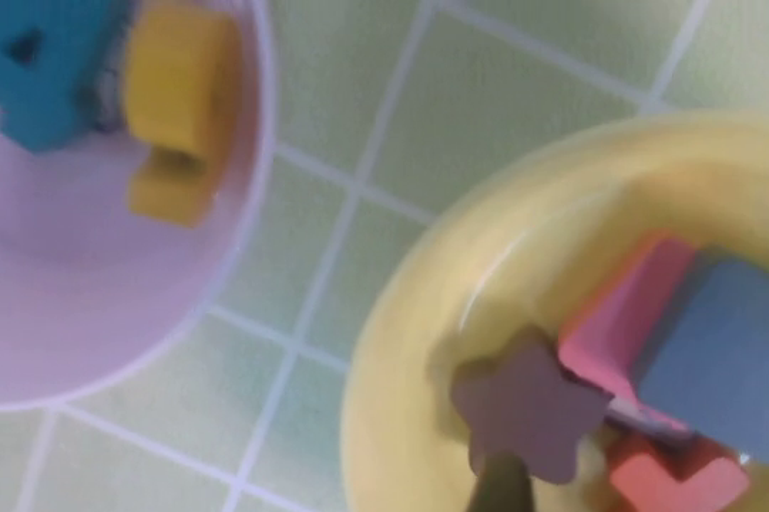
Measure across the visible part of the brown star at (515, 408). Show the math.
True size ≈ 3.2 cm
Edge pixels: (466, 363), (576, 464)
Size in pixels = √((576 - 466)² + (464 - 363)²) = 149 px
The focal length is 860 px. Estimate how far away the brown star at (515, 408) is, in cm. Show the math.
Distance from the camera = focal length × true size / size in pixels = 860 × 3.2 / 149 = 18.5 cm
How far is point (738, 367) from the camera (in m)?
0.154
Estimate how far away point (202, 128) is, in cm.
16.9
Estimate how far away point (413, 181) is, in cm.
18.9
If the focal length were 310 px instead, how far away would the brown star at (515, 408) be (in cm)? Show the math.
Distance from the camera = focal length × true size / size in pixels = 310 × 3.2 / 149 = 6.7 cm
